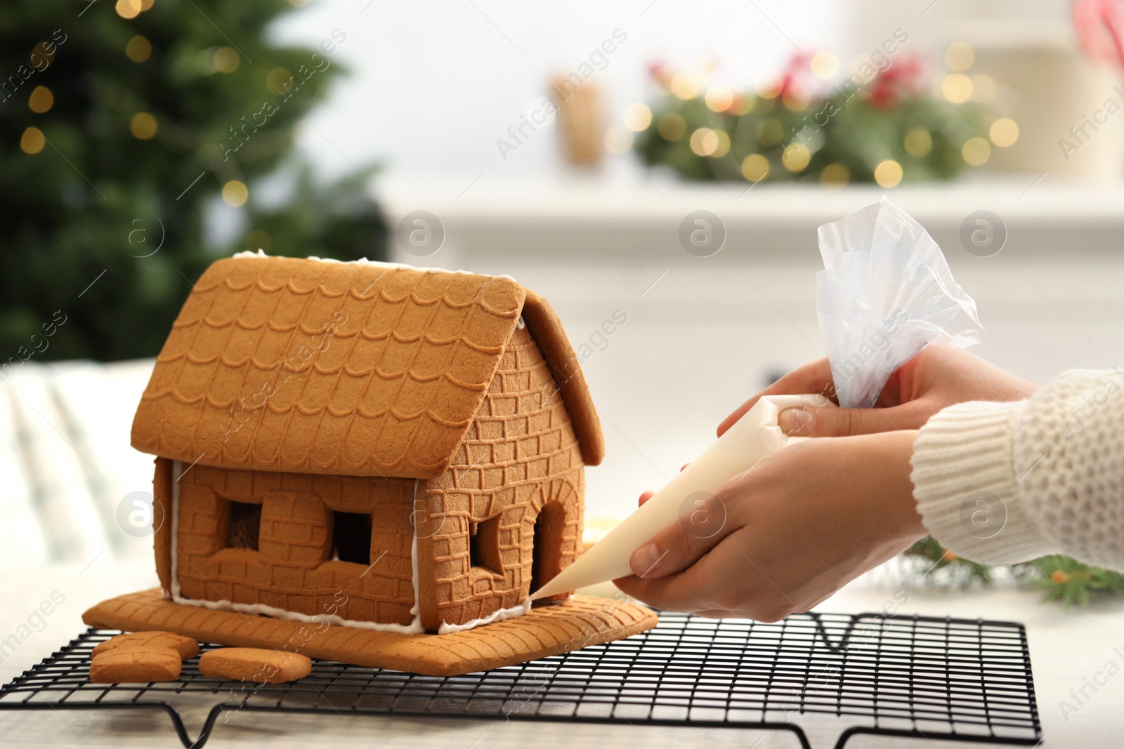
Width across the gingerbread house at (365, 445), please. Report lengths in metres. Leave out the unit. 0.151
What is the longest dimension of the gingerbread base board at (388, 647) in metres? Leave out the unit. 0.230
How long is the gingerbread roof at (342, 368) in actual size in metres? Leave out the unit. 0.174
